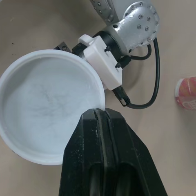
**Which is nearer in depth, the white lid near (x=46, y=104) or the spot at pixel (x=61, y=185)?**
The spot at pixel (x=61, y=185) is closer.

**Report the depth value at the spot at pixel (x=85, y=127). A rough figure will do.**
Around 7cm.

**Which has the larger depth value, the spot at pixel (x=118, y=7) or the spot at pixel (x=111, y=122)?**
The spot at pixel (x=118, y=7) is the farther one.

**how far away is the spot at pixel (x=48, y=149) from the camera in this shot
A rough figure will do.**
I'd say 10cm.

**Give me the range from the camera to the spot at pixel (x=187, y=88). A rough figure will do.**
I'd say 30cm.

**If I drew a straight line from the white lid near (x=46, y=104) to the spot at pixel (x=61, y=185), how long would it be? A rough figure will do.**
Estimated: 6cm.

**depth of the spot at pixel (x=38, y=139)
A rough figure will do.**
Depth: 10cm.

